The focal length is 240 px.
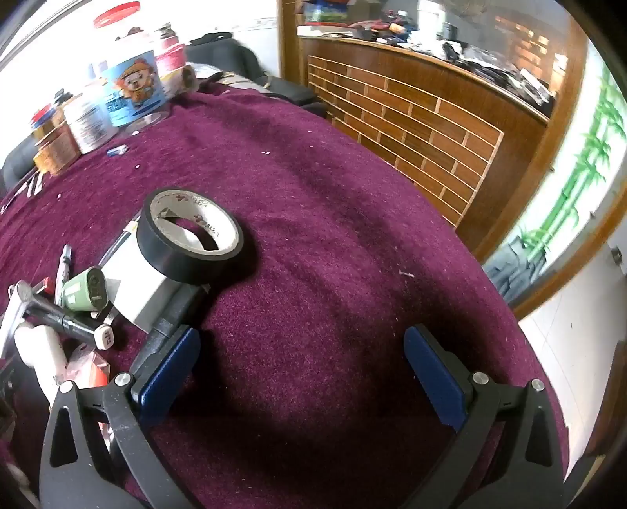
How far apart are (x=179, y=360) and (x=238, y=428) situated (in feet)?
0.132

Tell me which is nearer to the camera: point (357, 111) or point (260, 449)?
point (260, 449)

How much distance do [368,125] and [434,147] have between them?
283 mm

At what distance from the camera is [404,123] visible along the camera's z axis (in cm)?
63.9

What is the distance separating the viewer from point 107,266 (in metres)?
0.105

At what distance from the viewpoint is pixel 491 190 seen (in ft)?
1.674

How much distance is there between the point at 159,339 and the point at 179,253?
0.042 meters

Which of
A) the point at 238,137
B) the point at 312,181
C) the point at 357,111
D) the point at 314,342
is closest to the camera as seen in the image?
the point at 314,342

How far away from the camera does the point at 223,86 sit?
33.4 cm

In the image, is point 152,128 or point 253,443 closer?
point 253,443

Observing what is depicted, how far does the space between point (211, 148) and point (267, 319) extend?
0.609 feet

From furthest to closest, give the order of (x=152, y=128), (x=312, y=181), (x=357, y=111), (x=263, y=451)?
(x=357, y=111) → (x=152, y=128) → (x=312, y=181) → (x=263, y=451)

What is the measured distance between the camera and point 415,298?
0.117m

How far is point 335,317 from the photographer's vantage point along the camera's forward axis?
116mm

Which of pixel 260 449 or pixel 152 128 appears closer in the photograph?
pixel 260 449

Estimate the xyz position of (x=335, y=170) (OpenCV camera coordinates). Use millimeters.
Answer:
(24, -63, 165)

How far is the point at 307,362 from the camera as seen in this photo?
103 mm

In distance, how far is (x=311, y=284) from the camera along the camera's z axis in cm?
12.7

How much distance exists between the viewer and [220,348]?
0.107 metres

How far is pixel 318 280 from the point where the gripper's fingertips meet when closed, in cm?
2.6

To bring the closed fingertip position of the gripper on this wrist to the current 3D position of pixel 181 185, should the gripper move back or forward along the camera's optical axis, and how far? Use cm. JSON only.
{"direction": "forward", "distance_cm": 5.3}

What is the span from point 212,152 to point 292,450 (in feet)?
0.796

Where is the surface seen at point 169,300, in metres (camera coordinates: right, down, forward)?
(-0.065, 0.021, 0.106)

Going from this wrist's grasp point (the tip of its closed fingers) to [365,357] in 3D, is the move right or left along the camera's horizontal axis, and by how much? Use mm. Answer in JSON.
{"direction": "right", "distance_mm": 29}

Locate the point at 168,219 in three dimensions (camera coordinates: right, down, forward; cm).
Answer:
(-7.5, -2.1, 12.1)

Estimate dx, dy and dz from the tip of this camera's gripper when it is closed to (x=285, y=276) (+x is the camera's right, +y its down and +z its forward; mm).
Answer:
(-10, -26, 2)

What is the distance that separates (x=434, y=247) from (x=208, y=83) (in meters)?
0.496
